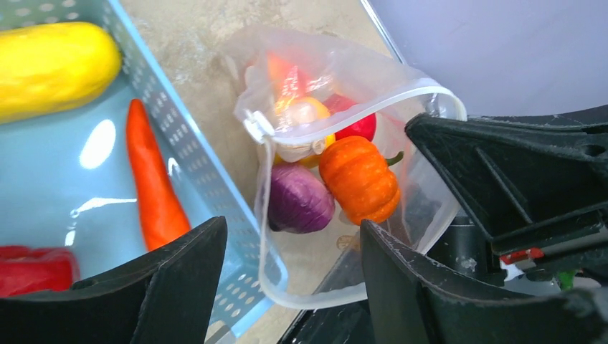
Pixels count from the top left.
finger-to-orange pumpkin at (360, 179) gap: 12 centimeters.
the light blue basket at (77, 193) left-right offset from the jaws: Left by 19 centimeters.
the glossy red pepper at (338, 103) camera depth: 18 centimeters.
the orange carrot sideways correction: Left by 12 centimeters.
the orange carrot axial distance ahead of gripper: 6 centimeters.
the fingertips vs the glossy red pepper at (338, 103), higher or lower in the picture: Lower.
